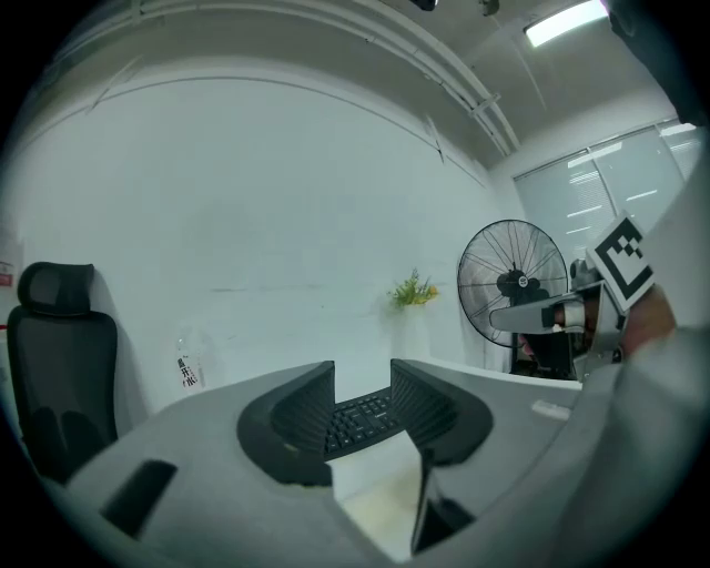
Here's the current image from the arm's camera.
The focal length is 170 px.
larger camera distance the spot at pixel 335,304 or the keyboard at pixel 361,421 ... spot at pixel 335,304
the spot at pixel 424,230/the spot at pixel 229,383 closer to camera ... spot at pixel 229,383
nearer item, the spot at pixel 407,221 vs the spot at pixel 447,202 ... spot at pixel 407,221
